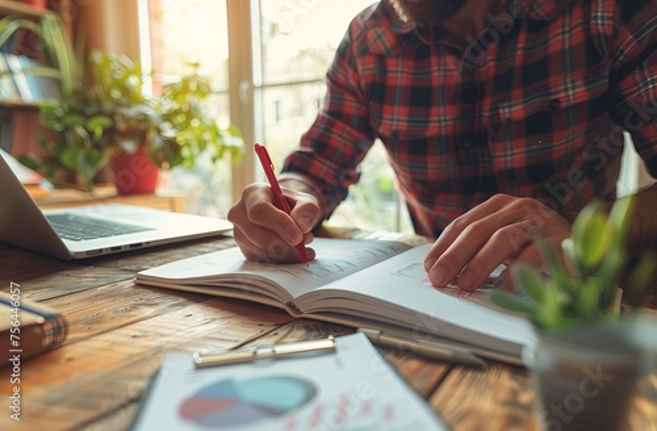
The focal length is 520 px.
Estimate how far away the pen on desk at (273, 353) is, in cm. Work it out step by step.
Edge pixels: (193, 361), (335, 342)
Physical span ≈ 10.2 cm
Span in the image = sqrt((335 - 193)^2 + (361 - 342)^2) = 143 px
Distance = focal length * physical span / span in the image = 520 * 10.2 / 143 = 37.1 cm
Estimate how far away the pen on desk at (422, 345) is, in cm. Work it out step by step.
Edge pixels: (367, 336), (484, 361)
Physical span ≈ 8.9 cm
Span in the image = sqrt((484 - 367)^2 + (361 - 336)^2) = 120 px
Distance = focal length * physical span / span in the image = 520 * 8.9 / 120 = 38.6 cm
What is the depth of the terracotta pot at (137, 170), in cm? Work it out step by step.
Edge pixels: (111, 170), (158, 170)
Physical span ≈ 18.0 cm
Span in the image = 158 - 111 = 47 px
Distance = focal length * physical span / span in the image = 520 * 18.0 / 47 = 199.1 cm
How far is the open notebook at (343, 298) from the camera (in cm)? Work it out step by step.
Edge pixels: (137, 273), (529, 358)
Physical span ≈ 38.1 cm
Span in the image = sqrt((529 - 137)^2 + (358 - 273)^2) = 401 px
Distance = focal length * physical span / span in the image = 520 * 38.1 / 401 = 49.4 cm
